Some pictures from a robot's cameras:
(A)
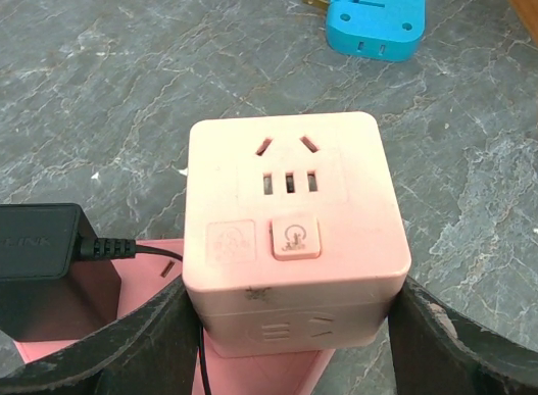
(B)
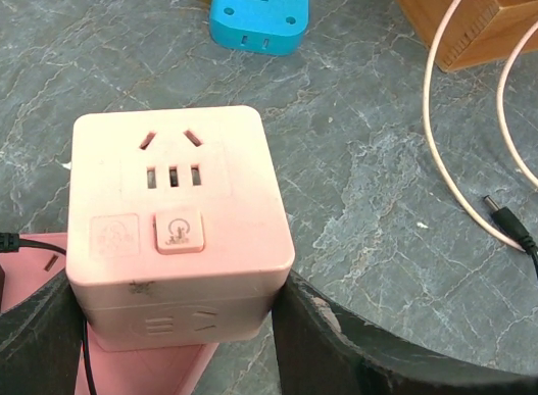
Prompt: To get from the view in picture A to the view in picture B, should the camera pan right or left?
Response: right

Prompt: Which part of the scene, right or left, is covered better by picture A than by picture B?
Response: left

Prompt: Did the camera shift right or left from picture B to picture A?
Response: left

